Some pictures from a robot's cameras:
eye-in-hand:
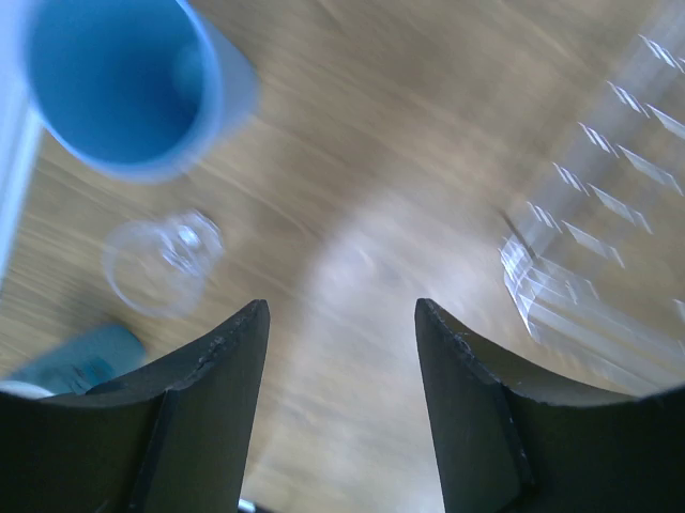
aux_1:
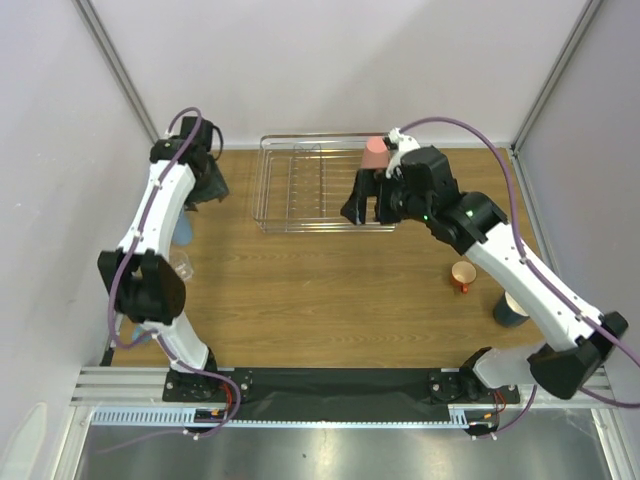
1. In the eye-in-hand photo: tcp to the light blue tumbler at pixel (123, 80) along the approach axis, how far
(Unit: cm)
Along where the gripper points, the separation between its tips and the light blue tumbler at pixel (123, 80) is 15.0 centimeters.
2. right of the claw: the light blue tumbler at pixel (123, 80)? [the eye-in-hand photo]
Nope.
